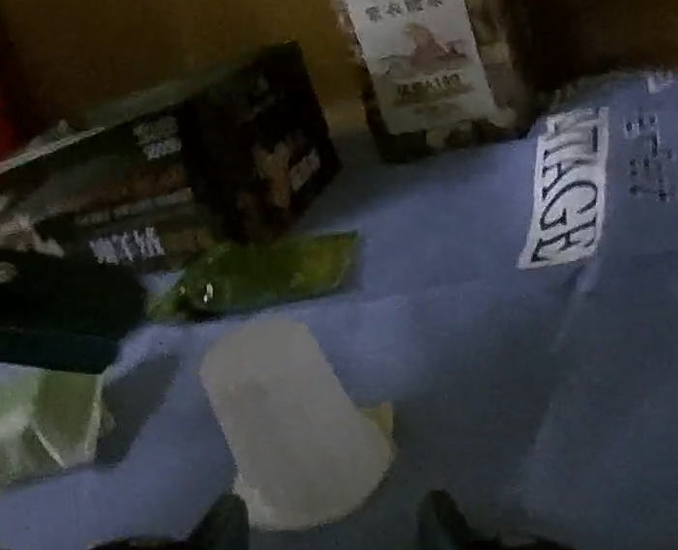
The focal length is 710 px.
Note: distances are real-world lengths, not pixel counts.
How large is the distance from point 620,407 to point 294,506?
88 millimetres

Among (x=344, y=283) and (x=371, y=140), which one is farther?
(x=371, y=140)

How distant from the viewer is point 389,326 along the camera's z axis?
0.245m

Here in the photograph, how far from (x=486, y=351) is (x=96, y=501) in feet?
0.449

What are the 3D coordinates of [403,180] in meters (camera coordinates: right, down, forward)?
(0.034, -0.049, 0.373)

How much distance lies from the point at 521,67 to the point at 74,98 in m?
0.384

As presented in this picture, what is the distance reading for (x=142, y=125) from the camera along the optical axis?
333mm

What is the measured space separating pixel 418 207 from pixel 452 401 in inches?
5.82

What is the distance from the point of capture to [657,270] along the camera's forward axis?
0.213 m

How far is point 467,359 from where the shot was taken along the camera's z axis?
214 mm

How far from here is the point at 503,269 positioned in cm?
25.9

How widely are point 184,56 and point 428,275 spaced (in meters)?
0.345

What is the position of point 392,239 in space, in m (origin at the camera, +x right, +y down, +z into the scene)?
(0.023, -0.016, 0.312)

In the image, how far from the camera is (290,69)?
0.392 meters

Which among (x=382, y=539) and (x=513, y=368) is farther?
(x=513, y=368)

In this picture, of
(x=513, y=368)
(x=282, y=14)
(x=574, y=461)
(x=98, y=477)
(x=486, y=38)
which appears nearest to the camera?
(x=574, y=461)

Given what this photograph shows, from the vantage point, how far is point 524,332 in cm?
21.3

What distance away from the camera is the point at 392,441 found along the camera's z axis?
19.5cm

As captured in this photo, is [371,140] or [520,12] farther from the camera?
[371,140]

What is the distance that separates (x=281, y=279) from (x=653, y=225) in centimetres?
15.1

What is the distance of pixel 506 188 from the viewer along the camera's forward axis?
31.1 centimetres

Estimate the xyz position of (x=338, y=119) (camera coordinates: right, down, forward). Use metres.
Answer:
(-0.001, -0.111, 0.507)

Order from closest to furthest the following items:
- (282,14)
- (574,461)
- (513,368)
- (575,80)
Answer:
(574,461) < (513,368) < (575,80) < (282,14)
